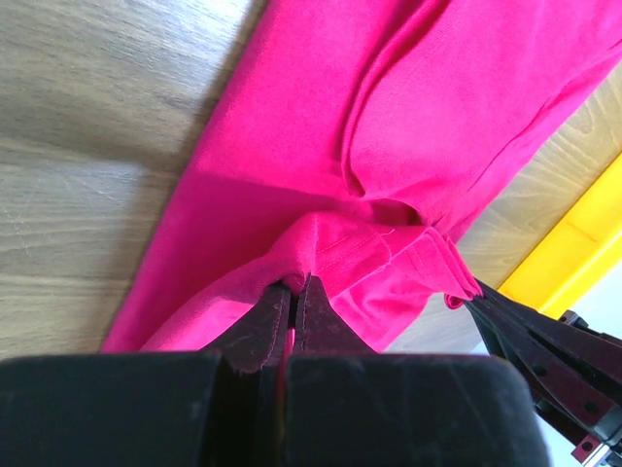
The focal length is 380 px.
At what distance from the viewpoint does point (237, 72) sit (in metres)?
0.134

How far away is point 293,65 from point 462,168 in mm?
147

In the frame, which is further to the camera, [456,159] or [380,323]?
[380,323]

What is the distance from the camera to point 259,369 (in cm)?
5.9

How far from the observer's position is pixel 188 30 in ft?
0.392

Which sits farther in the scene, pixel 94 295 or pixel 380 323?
pixel 380 323

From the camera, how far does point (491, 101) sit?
0.218 metres

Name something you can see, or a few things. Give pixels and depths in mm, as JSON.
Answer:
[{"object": "tray", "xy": [578, 243], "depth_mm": 478}]

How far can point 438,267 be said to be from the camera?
25.4 centimetres

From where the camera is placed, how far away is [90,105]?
0.118 metres

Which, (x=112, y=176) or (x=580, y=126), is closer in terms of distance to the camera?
(x=112, y=176)

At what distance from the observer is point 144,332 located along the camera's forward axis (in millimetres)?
190

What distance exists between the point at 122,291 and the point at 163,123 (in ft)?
0.277

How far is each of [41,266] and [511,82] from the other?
251mm

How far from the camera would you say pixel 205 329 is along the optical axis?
17.1 centimetres

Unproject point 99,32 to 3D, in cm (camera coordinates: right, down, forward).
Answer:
(-6.1, -5.9, 10.8)

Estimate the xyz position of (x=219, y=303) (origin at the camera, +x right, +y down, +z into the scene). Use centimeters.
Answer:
(-4.0, 2.7, 16.2)

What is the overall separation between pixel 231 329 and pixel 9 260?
103mm
